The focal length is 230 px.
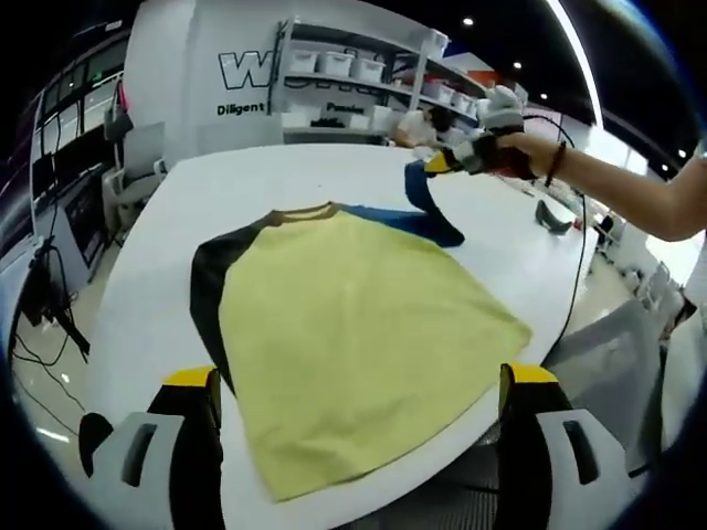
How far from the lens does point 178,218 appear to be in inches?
14.99

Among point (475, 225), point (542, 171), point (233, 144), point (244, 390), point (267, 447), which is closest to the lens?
point (267, 447)

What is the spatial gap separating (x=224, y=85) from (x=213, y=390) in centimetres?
278.2

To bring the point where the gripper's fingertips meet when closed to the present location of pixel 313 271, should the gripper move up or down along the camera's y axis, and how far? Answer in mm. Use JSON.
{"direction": "up", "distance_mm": 42}

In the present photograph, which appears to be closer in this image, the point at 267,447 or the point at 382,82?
the point at 267,447

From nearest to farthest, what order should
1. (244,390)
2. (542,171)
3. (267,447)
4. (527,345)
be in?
(267,447)
(244,390)
(542,171)
(527,345)

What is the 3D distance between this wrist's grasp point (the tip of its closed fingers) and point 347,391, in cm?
9.7

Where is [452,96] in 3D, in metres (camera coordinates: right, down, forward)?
(1.290, -2.316, 2.427)

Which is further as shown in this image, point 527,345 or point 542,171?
point 527,345

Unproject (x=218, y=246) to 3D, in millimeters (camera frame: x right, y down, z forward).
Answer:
(-193, -24, 280)

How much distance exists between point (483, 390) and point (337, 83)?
3097 millimetres

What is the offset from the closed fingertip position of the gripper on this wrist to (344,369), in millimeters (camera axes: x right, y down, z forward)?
(-12, 52, 88)

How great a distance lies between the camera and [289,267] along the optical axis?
307 mm

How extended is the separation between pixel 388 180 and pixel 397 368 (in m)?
0.597

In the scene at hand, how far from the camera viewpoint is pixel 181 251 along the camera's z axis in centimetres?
30.7

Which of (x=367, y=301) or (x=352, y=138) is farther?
(x=352, y=138)

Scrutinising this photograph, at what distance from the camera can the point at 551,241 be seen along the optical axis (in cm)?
59.5

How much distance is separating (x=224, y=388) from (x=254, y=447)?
0.066 meters

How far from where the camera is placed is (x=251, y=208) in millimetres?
440

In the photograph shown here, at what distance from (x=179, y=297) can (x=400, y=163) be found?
910 mm

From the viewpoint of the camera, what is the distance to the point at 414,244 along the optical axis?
39.8cm

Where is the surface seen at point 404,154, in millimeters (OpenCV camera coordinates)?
(243, -584, 1126)

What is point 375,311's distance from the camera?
276 millimetres

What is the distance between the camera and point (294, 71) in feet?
4.888

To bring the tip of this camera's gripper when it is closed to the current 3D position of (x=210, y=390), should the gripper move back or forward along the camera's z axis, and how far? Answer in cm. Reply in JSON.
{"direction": "back", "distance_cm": 5.3}

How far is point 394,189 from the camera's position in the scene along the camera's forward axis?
2.068 ft

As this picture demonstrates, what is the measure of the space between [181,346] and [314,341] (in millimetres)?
154
